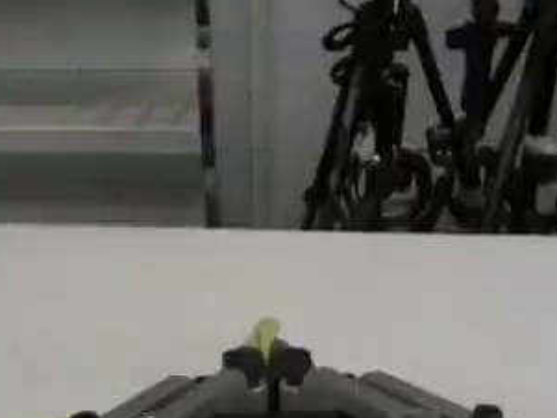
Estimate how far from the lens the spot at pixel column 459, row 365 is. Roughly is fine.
12 inches from the camera.

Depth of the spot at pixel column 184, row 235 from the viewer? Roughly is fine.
I'd say 18 inches.

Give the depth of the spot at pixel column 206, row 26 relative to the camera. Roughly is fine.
It's roughly 29 inches from the lens.

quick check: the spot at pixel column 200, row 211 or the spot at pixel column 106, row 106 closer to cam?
Closer: the spot at pixel column 106, row 106

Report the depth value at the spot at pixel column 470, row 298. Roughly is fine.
Somewhere near 14 inches.

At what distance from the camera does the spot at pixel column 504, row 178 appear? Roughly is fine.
It's roughly 39 inches from the lens.

